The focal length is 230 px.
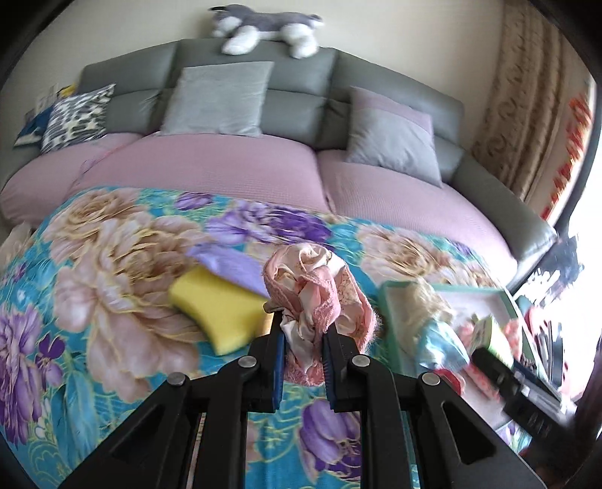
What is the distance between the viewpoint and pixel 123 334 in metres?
0.188

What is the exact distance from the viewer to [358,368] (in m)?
0.072

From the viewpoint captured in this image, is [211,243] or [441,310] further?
[211,243]

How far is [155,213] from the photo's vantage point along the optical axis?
33.3cm

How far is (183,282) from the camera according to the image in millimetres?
219

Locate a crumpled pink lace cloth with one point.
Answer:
(316,289)

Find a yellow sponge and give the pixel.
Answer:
(218, 308)

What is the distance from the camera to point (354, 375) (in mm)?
73

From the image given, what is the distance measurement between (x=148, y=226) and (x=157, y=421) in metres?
0.342

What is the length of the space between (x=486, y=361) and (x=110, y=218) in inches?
20.64

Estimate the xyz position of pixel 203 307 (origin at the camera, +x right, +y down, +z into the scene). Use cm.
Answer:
(-9.3, 4.7, 20.5)

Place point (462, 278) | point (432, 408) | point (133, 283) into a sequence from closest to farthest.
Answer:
point (432, 408)
point (133, 283)
point (462, 278)

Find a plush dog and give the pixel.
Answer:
(263,26)

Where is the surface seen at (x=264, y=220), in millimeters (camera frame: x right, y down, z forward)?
(-59, -65, 380)

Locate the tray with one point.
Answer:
(500,293)

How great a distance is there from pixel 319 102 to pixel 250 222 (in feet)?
2.584

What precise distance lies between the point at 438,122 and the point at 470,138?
0.599m

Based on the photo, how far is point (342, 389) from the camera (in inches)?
2.67

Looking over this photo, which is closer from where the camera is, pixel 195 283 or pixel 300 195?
pixel 195 283

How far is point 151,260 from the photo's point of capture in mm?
264

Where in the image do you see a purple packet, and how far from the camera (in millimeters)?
[229, 263], 226 millimeters

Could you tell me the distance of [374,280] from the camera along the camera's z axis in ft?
1.077

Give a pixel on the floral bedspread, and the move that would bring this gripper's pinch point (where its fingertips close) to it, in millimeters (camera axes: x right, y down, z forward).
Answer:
[112, 263], offset (-257, -29, 110)
